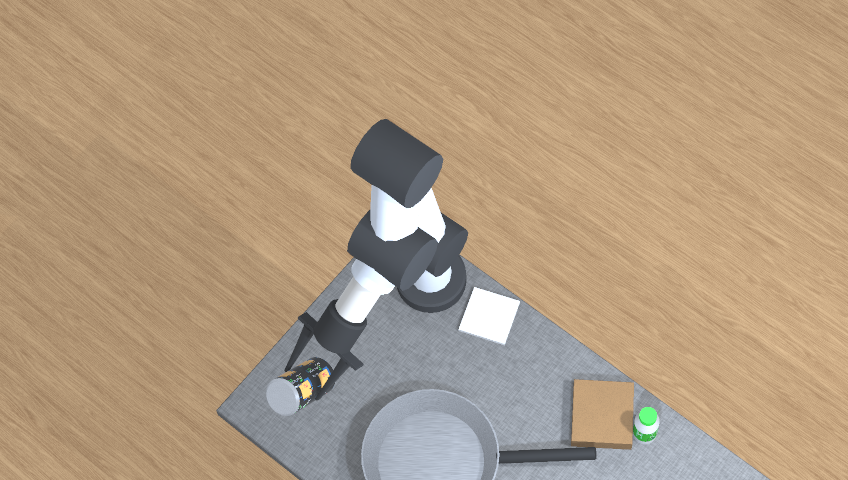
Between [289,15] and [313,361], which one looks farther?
[289,15]

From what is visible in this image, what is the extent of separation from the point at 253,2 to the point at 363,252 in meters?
1.88

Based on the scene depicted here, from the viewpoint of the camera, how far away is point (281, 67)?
4.56 metres

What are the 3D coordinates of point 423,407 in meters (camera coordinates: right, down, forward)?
(-0.001, 0.297, 3.256)

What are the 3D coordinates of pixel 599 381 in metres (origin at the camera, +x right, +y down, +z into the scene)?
(0.310, 0.250, 3.242)

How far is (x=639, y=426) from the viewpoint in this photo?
3164 mm

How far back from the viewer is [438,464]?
322.1 centimetres

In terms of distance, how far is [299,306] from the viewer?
168.90 inches

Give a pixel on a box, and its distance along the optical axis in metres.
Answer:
(602, 414), 3.216 metres

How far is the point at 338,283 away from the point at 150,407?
3.268 feet

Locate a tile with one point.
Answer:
(489, 316)

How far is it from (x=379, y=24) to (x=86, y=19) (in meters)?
0.74

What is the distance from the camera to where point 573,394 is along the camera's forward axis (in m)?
3.23

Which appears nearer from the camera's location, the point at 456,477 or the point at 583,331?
the point at 456,477

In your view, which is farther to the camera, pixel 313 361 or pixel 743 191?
pixel 743 191

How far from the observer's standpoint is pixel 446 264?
3.19m

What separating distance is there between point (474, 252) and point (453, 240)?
1.19 meters

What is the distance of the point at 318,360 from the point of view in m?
3.11

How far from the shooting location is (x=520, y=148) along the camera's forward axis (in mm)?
4437
